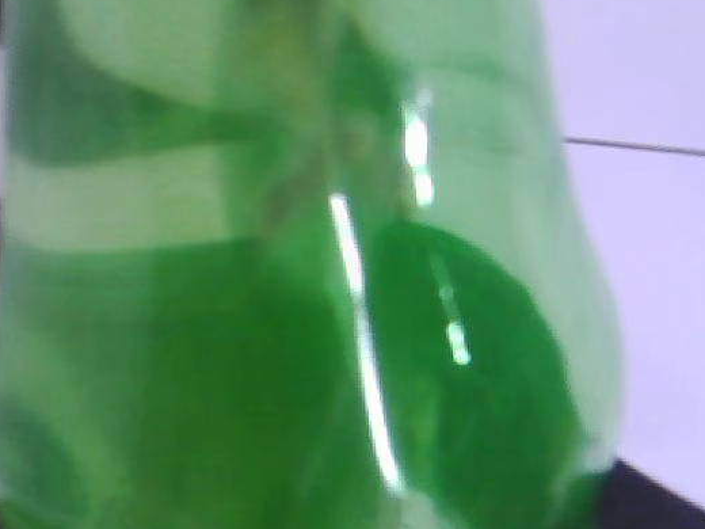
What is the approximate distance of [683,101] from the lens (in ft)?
1.53

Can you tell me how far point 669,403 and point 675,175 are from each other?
0.497 ft

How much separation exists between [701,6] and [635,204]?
0.14 metres

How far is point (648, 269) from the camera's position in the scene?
1.472 ft

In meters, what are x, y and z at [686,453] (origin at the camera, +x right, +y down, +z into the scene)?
(0.208, 0.118, 0.430)

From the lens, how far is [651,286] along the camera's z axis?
1.464ft

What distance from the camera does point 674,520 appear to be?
0.07 metres

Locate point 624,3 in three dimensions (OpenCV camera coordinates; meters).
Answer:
(0.183, -0.176, 0.458)

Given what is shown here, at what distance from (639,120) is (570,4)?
9.2 cm

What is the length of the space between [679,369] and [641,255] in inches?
2.99

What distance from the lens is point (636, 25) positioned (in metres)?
0.46

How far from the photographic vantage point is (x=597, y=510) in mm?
72

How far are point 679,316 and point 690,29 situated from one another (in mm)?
194

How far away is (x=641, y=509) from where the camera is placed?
7.2 cm

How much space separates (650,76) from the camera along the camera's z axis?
1.529 feet

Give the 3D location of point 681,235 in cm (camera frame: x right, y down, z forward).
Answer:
(21.6, -1.9, 45.1)

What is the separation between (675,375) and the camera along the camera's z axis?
43.5 centimetres
